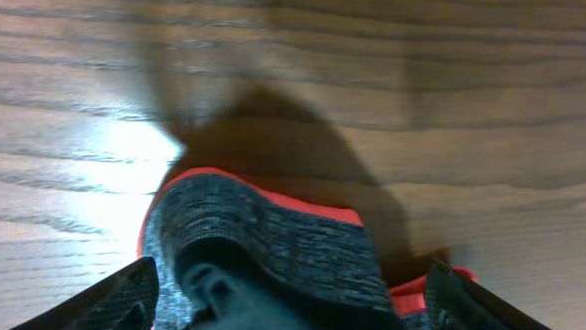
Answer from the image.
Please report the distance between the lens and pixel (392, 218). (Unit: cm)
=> 16.0
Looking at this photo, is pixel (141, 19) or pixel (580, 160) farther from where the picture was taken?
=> pixel (580, 160)
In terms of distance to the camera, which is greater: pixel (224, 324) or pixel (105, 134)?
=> pixel (105, 134)
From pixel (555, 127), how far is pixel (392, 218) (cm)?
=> 8.8
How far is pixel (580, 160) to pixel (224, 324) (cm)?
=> 18.9
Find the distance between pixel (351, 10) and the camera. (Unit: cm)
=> 11.4
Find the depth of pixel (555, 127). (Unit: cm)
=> 15.4
